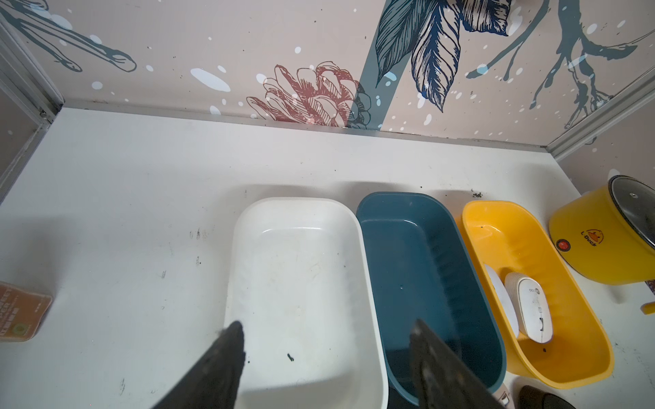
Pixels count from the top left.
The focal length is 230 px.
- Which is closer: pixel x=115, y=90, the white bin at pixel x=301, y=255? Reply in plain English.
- Between pixel x=115, y=90 and the white bin at pixel x=301, y=255, the lens is nearest to the white bin at pixel x=301, y=255.
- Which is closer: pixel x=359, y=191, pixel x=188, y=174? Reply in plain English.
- Between pixel x=359, y=191 and pixel x=188, y=174, the lens is nearest to pixel x=188, y=174.
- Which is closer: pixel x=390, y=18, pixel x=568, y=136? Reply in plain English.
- Between pixel x=390, y=18 and pixel x=568, y=136, the lens is nearest to pixel x=390, y=18.
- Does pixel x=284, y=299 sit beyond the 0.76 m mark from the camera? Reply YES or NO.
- NO
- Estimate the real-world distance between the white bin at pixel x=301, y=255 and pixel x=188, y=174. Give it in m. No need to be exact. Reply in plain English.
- The real-world distance between the white bin at pixel x=301, y=255 and pixel x=188, y=174 is approximately 0.22 m.
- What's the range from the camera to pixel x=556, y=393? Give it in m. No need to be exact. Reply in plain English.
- The camera is separated from pixel x=556, y=393 by 0.33 m.
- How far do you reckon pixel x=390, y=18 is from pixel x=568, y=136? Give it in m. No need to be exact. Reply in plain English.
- The distance separating pixel x=390, y=18 and pixel x=568, y=136 is roughly 0.65 m.
